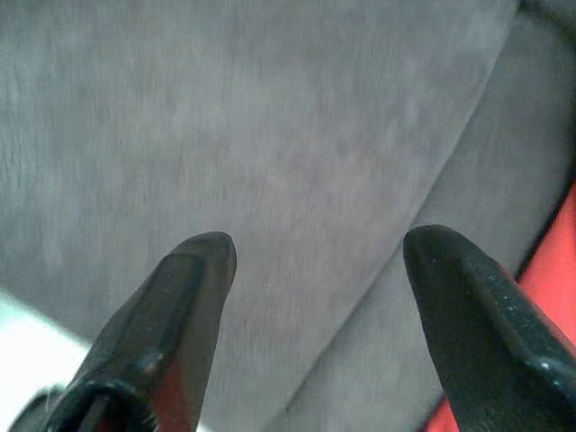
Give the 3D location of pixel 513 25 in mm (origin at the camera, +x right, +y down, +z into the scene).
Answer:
(236, -190, 376)

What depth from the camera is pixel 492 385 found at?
62mm

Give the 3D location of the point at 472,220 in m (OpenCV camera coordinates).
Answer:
(0.148, 0.009, 0.286)

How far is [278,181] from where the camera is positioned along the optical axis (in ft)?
0.778

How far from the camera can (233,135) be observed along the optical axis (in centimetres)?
23.0

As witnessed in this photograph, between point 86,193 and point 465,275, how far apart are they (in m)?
0.211

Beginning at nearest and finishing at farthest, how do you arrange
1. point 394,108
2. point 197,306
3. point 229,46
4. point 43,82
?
point 197,306 < point 43,82 < point 229,46 < point 394,108

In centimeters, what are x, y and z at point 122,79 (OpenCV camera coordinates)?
(-9.8, -7.7, 21.7)

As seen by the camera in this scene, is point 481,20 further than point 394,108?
Yes

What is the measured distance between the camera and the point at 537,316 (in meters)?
0.061

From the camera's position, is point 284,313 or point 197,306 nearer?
point 197,306

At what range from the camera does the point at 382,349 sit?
259mm

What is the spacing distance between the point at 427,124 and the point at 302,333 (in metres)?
0.189

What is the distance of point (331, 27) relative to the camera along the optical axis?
26.6cm

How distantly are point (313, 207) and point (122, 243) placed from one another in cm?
12.2

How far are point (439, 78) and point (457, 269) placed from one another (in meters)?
0.275

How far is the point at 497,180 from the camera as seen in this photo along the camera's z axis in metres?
0.300

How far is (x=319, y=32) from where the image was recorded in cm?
26.1

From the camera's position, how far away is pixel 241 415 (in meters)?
0.263

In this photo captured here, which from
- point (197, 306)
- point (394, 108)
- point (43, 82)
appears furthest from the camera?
point (394, 108)

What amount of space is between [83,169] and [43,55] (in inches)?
2.70

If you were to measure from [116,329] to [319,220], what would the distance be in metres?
0.193
